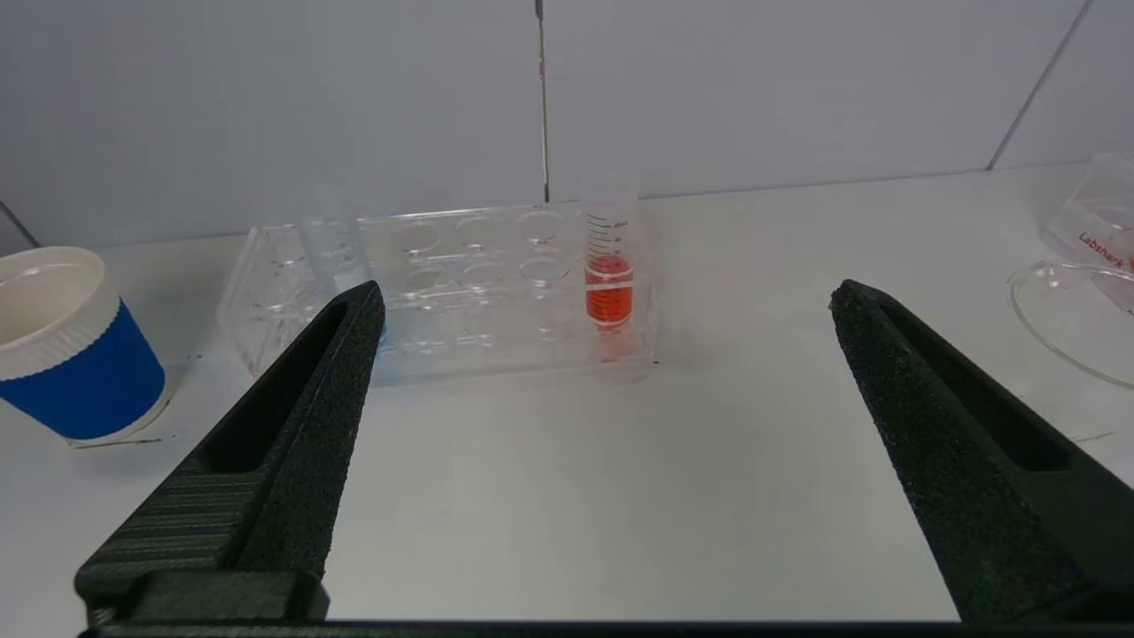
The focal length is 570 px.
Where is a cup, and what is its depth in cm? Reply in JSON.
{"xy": [84, 384], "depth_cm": 30.1}
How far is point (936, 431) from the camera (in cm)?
8.2
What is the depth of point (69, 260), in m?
0.327
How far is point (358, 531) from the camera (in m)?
0.298
